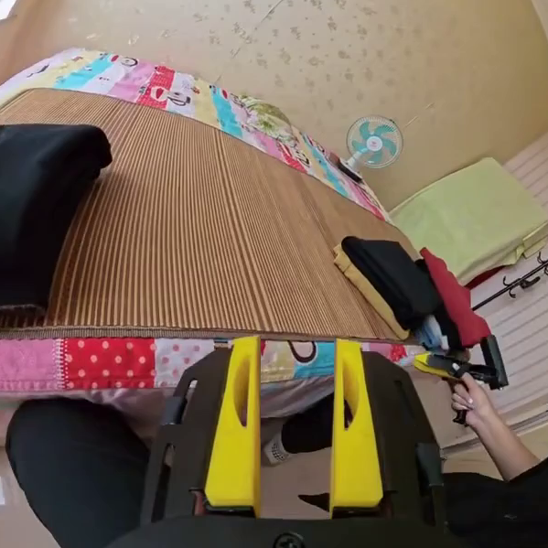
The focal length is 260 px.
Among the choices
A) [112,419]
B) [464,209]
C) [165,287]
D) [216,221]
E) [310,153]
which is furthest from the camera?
[464,209]

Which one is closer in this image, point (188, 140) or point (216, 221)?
point (216, 221)

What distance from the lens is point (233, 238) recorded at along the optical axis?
1.716ft

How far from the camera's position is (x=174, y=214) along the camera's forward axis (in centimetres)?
47.2

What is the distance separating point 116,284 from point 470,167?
299.6 cm

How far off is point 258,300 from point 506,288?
2.474 m

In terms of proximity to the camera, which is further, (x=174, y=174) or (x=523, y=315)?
(x=523, y=315)

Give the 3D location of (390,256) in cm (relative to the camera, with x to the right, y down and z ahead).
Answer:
(35.2, -6.6, 75.2)

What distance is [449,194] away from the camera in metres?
2.145

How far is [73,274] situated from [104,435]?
206mm

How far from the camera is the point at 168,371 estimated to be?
29.4cm

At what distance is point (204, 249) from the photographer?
455 millimetres

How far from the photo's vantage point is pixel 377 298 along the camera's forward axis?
0.677m

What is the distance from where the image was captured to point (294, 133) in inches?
61.44

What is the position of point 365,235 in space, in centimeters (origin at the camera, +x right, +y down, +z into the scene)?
(38.3, -17.6, 107.1)

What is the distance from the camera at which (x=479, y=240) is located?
1.861 m

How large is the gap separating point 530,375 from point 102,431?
9.917ft

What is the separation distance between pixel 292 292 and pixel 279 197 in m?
0.392

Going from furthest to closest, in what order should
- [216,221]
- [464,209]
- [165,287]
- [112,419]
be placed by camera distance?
[464,209] > [216,221] > [165,287] > [112,419]

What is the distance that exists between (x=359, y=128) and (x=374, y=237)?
0.942 metres

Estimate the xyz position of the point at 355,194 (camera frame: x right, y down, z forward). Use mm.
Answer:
(459, -482, 1463)

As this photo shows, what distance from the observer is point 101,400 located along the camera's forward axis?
25.8 cm

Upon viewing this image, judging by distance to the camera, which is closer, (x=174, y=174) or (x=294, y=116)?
(x=174, y=174)
